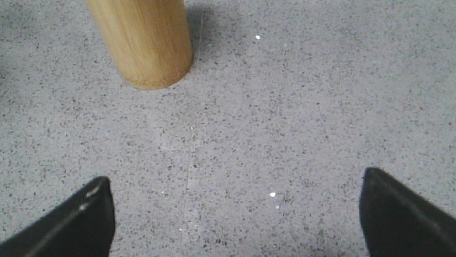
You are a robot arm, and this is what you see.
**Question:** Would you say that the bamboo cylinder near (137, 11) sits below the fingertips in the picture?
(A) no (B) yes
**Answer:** A

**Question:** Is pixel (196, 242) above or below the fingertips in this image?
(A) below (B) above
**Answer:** A

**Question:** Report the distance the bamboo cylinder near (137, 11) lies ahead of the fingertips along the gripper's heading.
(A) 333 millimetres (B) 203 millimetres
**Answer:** B

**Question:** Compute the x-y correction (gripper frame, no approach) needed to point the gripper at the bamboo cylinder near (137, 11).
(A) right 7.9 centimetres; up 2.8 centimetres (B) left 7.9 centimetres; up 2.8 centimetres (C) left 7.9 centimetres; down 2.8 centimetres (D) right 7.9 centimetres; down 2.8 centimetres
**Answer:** B

